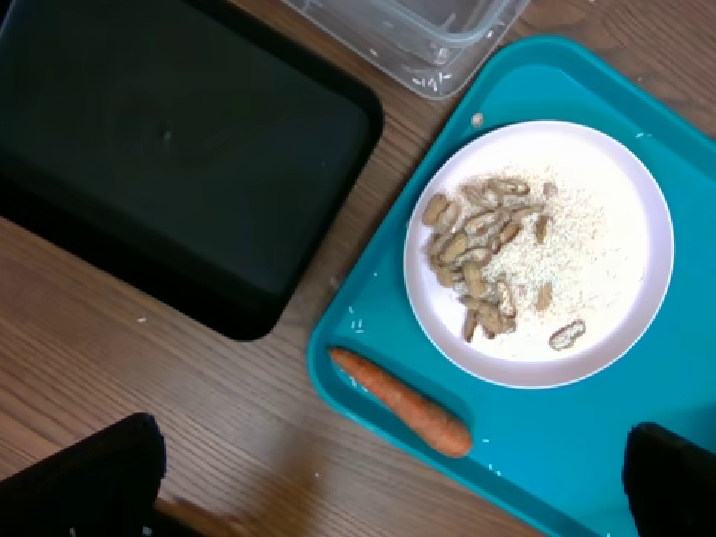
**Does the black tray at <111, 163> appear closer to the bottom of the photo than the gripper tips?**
No.

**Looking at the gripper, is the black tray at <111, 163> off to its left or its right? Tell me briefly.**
Left for the black tray at <111, 163>.

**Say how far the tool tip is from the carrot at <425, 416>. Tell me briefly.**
About 26.6 centimetres straight-line.

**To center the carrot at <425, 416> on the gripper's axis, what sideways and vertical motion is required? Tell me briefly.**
It's 2.2 centimetres to the right and 17.7 centimetres down.

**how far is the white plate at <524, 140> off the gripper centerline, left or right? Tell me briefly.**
Should be 8.8 centimetres to the right.

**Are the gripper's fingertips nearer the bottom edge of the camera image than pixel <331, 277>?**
Yes.

